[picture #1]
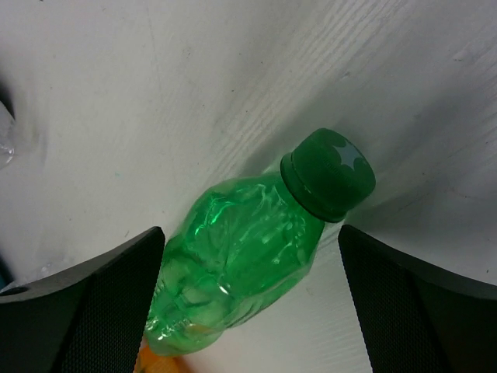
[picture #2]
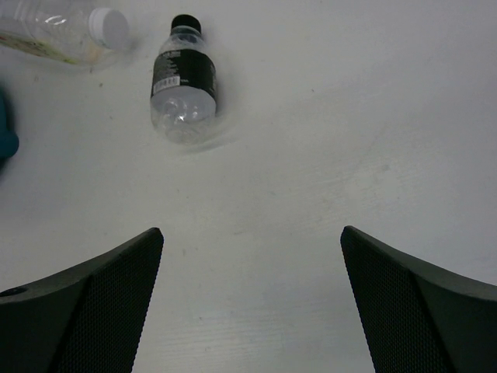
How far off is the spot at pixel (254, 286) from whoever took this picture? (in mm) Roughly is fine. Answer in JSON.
{"estimate_mm": 293}
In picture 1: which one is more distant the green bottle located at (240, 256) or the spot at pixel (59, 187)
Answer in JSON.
{"estimate": "spot at pixel (59, 187)"}
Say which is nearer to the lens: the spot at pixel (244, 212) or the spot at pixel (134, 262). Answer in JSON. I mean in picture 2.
{"estimate": "spot at pixel (134, 262)"}
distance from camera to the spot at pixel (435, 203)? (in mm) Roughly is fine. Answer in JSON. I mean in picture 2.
{"estimate_mm": 259}
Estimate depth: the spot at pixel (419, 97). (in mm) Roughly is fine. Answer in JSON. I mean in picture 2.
{"estimate_mm": 272}
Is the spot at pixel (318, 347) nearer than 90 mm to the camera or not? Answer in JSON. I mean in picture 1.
{"estimate": false}
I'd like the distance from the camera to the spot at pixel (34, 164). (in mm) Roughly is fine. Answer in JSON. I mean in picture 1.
{"estimate_mm": 254}
